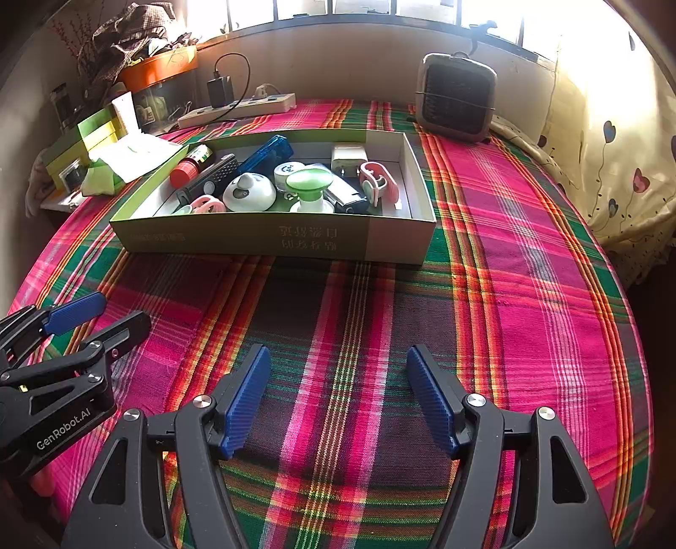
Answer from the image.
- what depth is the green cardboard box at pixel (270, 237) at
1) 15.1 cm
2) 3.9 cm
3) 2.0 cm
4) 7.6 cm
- 1) 15.1 cm
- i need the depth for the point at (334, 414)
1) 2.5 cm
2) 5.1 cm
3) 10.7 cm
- 3) 10.7 cm
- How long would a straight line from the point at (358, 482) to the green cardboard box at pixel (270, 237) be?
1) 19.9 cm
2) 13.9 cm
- 2) 13.9 cm
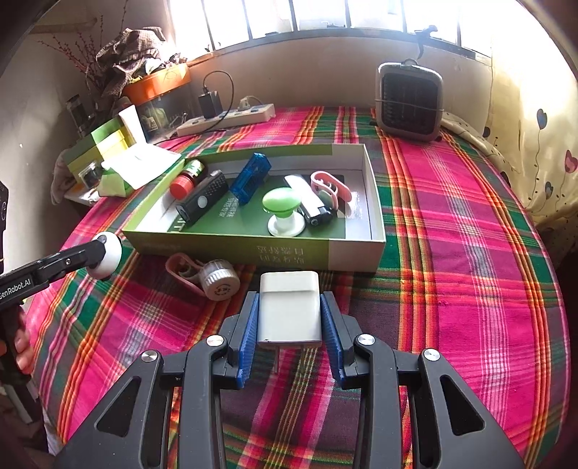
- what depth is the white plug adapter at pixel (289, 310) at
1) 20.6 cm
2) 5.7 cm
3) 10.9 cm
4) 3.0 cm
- 3) 10.9 cm
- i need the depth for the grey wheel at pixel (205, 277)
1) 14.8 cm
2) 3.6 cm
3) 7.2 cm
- 1) 14.8 cm
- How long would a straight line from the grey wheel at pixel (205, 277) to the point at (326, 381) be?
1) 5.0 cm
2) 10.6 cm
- 2) 10.6 cm
